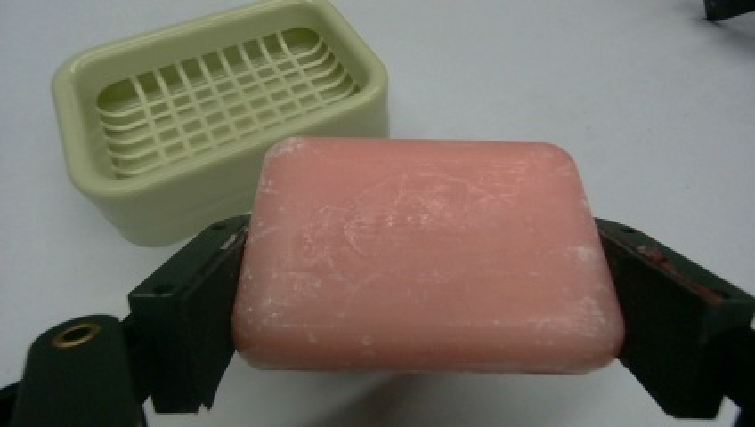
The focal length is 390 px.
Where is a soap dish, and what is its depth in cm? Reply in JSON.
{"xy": [214, 107], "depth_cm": 17.2}
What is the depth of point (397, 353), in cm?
6.7
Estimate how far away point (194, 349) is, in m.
0.065
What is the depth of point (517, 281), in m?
0.071
